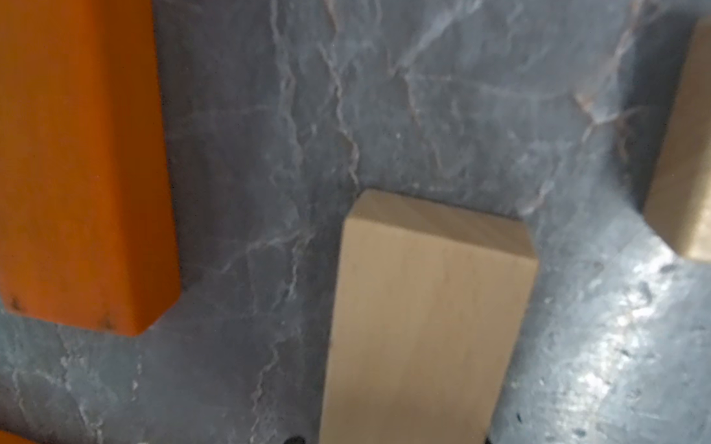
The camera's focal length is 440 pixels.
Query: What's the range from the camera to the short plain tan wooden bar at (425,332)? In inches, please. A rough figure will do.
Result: 3
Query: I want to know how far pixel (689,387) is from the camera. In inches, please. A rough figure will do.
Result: 3
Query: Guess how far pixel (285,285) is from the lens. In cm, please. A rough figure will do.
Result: 9
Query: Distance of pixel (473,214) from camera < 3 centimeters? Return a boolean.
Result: false
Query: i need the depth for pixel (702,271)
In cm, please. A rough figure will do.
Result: 7
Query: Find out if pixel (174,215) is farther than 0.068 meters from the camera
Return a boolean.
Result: true
